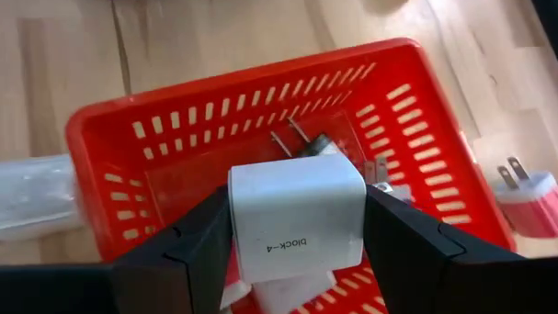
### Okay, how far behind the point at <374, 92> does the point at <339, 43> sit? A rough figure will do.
4 centimeters

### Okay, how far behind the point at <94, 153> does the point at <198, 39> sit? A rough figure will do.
8 centimeters

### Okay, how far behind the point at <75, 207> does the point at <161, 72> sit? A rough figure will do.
4 centimeters

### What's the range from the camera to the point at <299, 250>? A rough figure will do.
10 centimeters

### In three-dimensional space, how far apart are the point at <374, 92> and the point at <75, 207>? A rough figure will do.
15 centimeters

